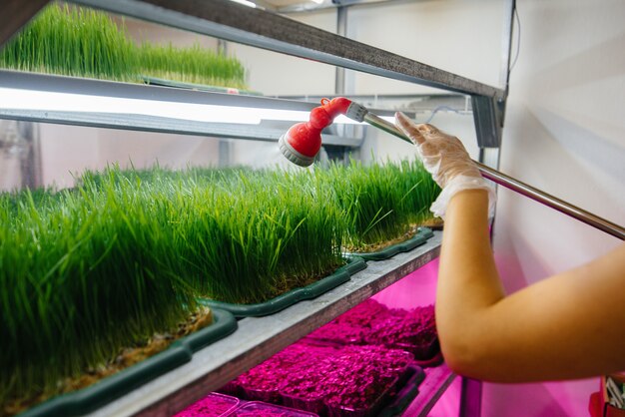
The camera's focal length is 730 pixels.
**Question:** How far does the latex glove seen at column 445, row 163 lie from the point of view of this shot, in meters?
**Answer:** 1.156 meters

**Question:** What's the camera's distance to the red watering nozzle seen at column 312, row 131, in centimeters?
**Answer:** 117.6 centimeters

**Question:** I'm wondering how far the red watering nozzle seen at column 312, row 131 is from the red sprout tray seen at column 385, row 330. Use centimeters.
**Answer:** 64.1 centimeters

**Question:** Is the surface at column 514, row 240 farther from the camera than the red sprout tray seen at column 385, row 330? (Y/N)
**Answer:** Y

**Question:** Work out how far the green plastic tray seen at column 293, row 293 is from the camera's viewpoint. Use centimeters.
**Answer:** 108.1 centimeters

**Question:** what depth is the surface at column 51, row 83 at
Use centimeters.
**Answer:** 102.9 centimeters

